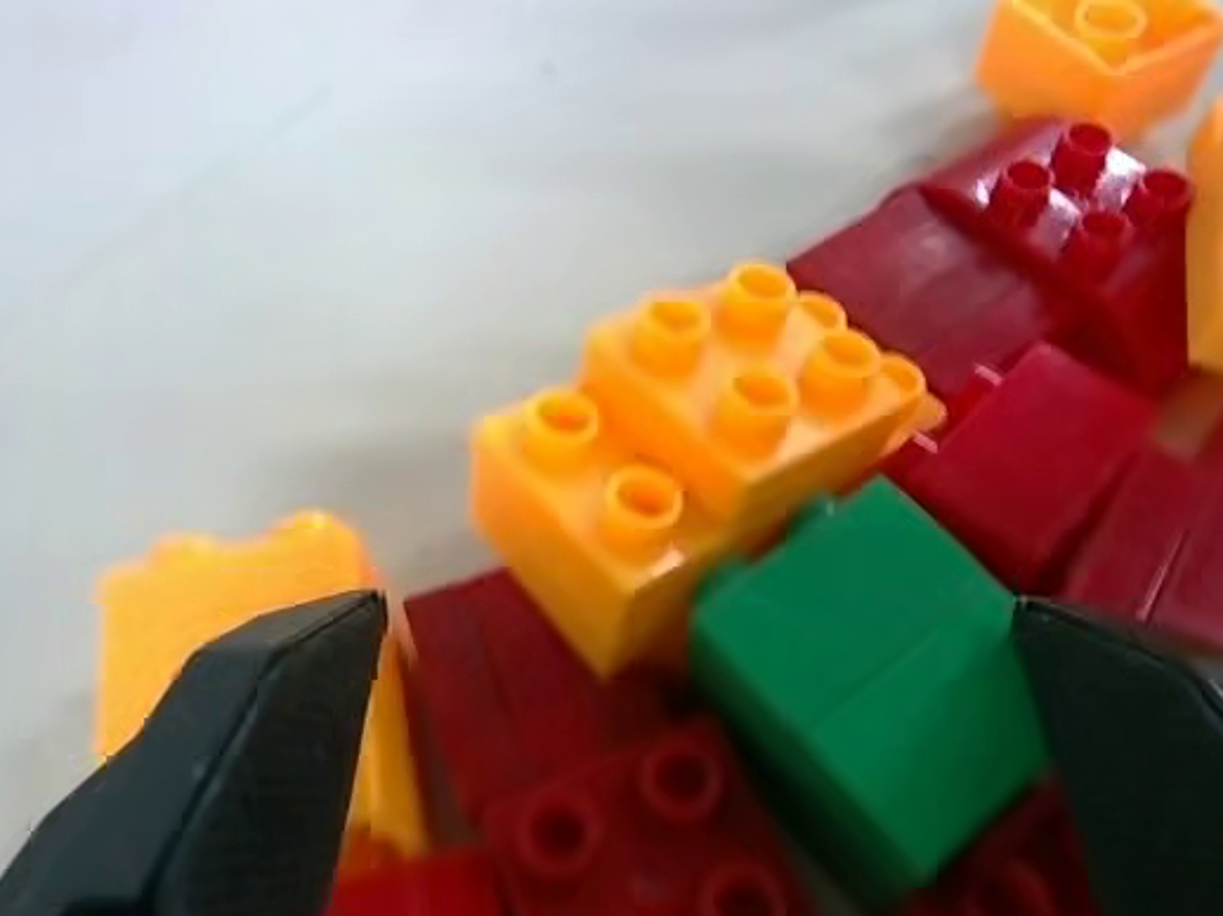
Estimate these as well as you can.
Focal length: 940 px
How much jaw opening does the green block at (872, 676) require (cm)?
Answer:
3.4
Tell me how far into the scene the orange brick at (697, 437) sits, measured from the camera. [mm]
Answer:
111
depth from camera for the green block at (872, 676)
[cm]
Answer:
10.1
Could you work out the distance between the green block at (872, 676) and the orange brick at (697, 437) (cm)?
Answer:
3.4
